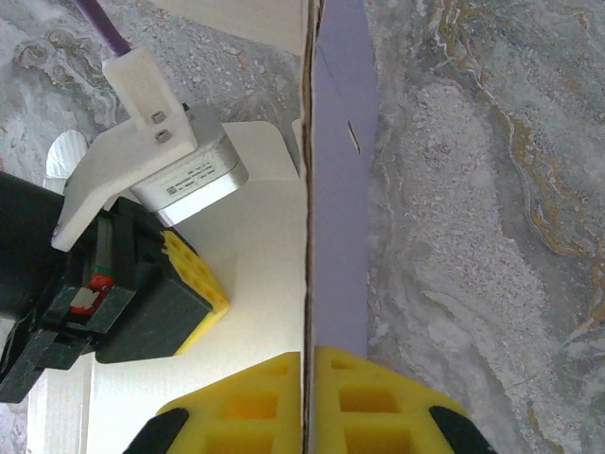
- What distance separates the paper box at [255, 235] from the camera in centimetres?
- 23.3 cm.
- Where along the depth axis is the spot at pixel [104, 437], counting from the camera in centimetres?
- 23.7 cm.
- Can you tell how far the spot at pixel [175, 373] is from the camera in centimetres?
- 23.3 cm.
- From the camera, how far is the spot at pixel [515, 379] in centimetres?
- 20.4 cm.
